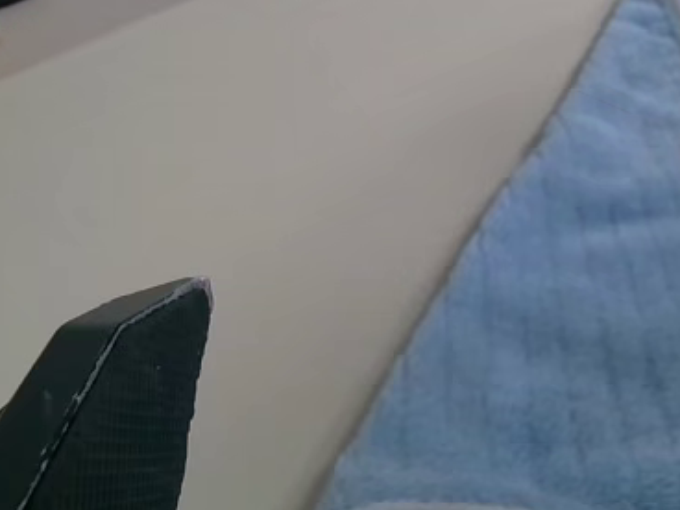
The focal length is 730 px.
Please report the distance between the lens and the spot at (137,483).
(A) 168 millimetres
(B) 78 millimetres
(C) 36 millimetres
(B)

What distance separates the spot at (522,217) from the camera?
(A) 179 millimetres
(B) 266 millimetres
(B)

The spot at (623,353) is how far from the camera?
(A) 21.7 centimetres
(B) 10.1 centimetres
(A)

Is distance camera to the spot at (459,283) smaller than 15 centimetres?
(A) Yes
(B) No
(B)

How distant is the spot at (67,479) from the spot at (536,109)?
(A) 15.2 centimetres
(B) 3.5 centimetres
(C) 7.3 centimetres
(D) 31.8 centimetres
(D)

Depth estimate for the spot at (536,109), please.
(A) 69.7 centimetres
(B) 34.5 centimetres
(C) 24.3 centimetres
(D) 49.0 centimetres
(B)

